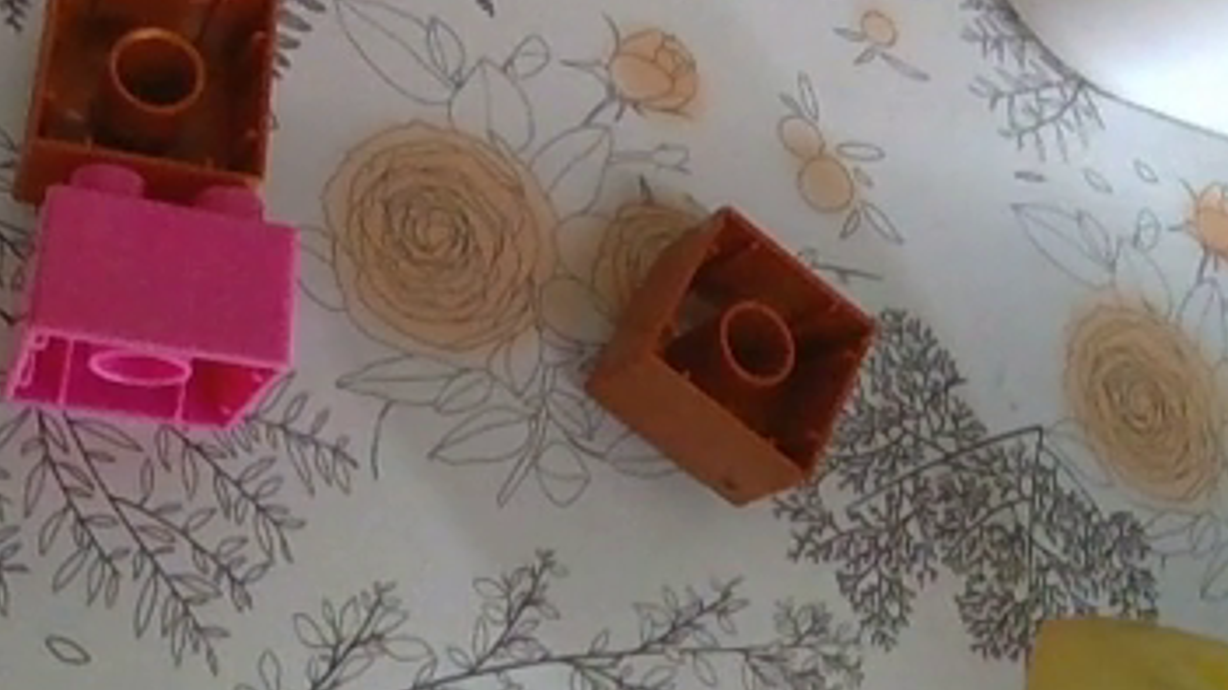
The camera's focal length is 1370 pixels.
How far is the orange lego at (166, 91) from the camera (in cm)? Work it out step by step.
Physical size ≈ 3.1 cm
Edges: (38, 70), (266, 109)
Size in pixels = √((266 − 38)² + (109 − 70)²) = 231 px
Distance from the camera = focal length × physical size ÷ size in pixels = 1370 × 3.1 ÷ 231 = 18.4 cm
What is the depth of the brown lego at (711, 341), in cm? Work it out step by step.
Physical size ≈ 3.5 cm
Edges: (642, 288), (831, 433)
Size in pixels = √((831 − 642)² + (433 − 288)²) = 238 px
Distance from the camera = focal length × physical size ÷ size in pixels = 1370 × 3.5 ÷ 238 = 20.1 cm
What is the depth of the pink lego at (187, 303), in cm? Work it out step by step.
Physical size ≈ 3.2 cm
Edges: (30, 276), (292, 321)
Size in pixels = √((292 − 30)² + (321 − 276)²) = 266 px
Distance from the camera = focal length × physical size ÷ size in pixels = 1370 × 3.2 ÷ 266 = 16.5 cm
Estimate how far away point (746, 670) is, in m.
0.208
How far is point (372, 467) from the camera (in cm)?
19.9
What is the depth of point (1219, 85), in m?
0.273
